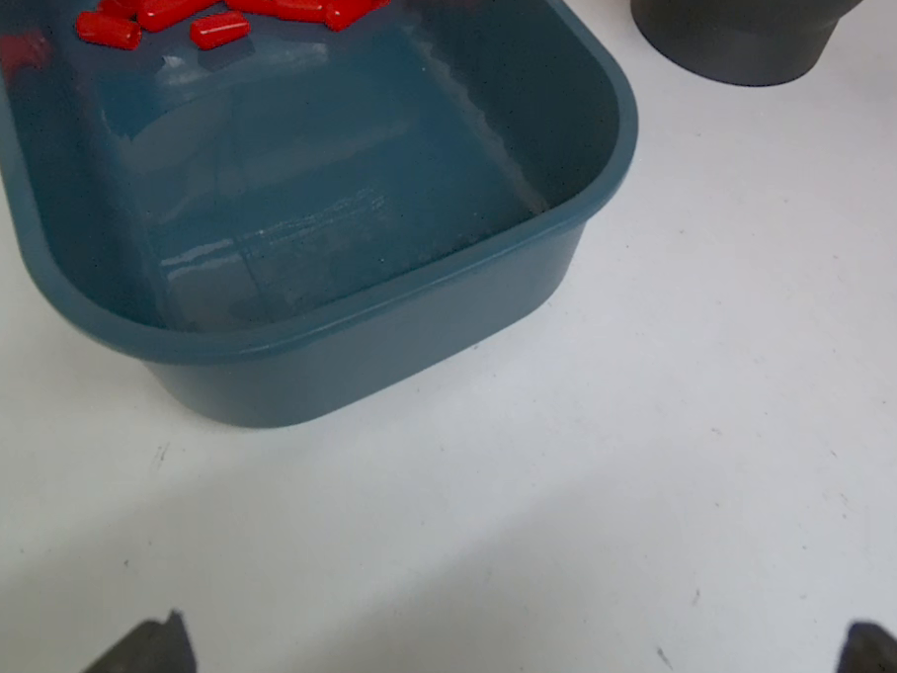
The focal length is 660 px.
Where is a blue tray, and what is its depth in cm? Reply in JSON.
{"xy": [306, 203], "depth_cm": 24.5}
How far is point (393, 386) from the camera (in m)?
0.210
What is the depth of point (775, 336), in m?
0.235
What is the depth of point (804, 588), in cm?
18.8
